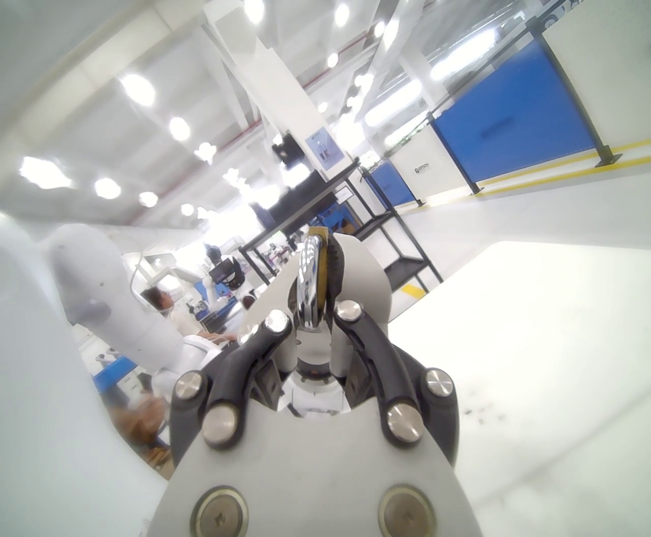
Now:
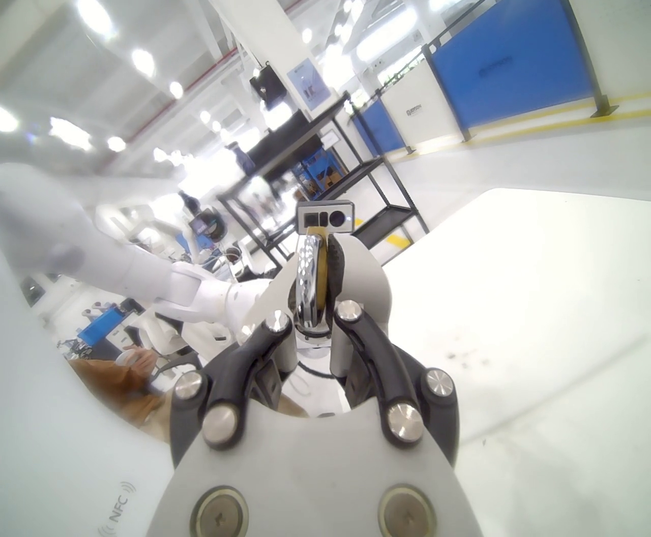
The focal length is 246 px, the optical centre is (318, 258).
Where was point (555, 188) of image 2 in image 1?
[567, 237]
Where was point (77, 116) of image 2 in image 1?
[117, 174]
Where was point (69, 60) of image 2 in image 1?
[114, 126]
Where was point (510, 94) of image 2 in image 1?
[512, 150]
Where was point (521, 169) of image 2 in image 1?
[531, 218]
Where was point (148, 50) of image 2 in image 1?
[185, 120]
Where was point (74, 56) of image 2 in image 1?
[119, 122]
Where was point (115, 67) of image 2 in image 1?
[154, 133]
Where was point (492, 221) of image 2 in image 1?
[500, 273]
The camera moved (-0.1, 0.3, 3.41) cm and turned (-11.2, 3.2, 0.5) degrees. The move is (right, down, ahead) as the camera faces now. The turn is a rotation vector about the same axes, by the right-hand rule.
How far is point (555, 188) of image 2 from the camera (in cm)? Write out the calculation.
Same point in image 1: (567, 237)
Lens distortion: too large to triangulate
Depth by eye: about 135.7 cm
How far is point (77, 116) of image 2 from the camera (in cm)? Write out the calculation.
Same point in image 1: (117, 174)
Lens distortion: too large to triangulate
Depth by eye: about 296.8 cm
